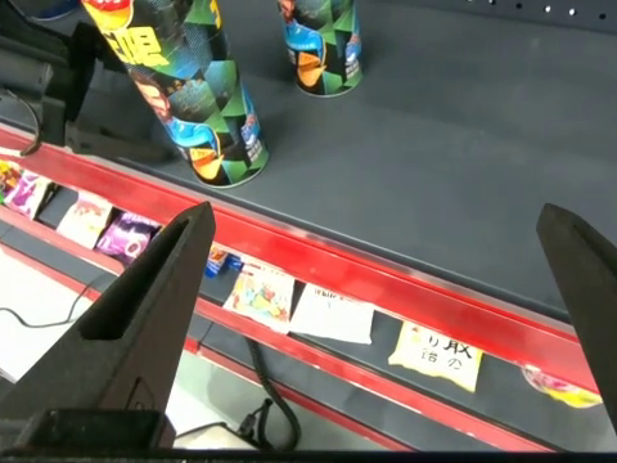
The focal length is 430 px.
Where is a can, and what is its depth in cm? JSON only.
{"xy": [165, 36], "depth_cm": 22.1}
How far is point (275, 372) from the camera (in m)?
1.062
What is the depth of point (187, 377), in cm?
117.0
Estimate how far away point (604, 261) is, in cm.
9.9
